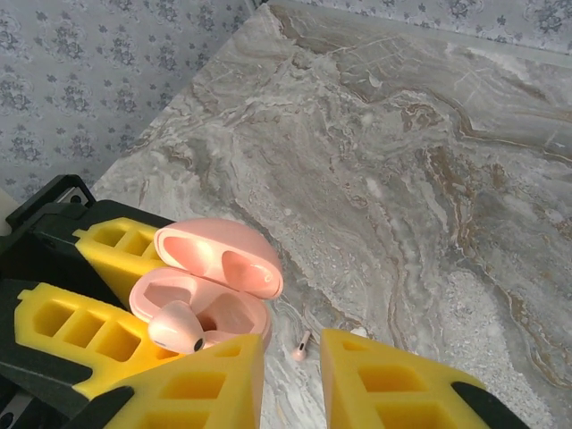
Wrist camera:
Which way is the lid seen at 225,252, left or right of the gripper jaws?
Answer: Left.
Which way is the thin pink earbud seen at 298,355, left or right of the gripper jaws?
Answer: Right.
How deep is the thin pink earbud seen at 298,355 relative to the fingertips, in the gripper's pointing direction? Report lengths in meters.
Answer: About 0.205 meters.
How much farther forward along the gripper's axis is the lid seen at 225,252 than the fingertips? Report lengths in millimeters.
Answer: About 27 millimeters.
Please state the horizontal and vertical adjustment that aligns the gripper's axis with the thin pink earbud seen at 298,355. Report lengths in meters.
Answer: 0.012 meters to the right; 0.225 meters down.
